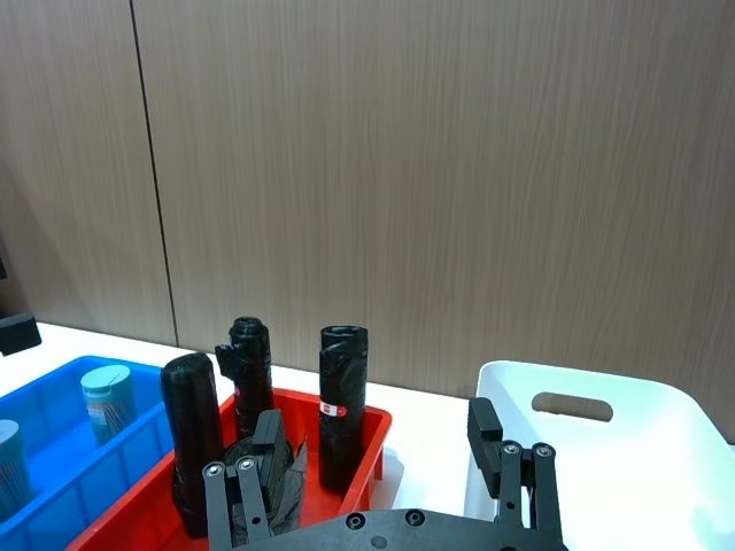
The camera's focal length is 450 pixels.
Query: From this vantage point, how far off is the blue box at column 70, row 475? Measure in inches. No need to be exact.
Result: about 15 inches
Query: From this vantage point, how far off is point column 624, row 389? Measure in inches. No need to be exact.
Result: about 18 inches
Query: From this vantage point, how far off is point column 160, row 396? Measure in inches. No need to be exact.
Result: about 21 inches
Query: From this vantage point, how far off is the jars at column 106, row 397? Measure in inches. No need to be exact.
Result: about 19 inches
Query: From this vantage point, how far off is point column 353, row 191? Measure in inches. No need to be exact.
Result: about 23 inches
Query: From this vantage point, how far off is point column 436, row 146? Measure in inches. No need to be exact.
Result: about 21 inches
